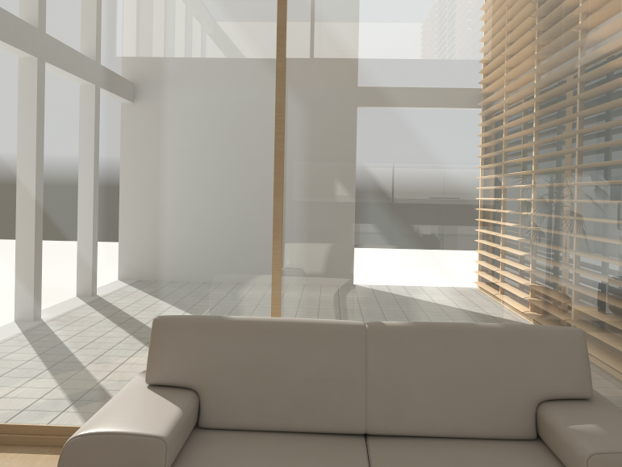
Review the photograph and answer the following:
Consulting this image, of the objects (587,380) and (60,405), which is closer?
(587,380)

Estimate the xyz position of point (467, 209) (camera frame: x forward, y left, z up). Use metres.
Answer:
(3.69, -0.80, 0.12)

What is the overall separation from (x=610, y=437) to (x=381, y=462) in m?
0.77

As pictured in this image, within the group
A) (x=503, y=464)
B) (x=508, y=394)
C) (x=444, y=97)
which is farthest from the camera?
(x=444, y=97)

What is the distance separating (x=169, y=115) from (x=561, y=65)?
2.04 metres

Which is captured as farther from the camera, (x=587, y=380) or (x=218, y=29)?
(x=218, y=29)

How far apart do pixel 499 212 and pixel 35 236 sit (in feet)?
8.02

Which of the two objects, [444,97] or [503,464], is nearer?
[503,464]

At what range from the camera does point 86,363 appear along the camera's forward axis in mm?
3818

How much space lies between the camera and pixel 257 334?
2.92 m

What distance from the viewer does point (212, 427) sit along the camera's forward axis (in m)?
2.83

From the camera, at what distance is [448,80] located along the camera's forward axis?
366 cm

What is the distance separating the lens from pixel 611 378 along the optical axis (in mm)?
3722

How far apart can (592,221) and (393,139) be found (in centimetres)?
110

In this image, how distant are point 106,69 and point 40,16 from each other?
0.45 meters

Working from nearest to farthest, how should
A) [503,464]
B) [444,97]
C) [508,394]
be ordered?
[503,464], [508,394], [444,97]

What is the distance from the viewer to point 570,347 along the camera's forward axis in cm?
289

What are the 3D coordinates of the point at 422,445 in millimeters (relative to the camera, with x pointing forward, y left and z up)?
(2737, -418, -796)

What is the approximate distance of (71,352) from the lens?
382 centimetres

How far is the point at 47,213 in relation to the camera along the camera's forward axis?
3.78 metres

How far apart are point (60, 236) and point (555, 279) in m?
2.60

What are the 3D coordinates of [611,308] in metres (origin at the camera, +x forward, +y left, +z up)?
(3.70, -1.54, -0.38)

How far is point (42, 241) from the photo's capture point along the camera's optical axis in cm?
379
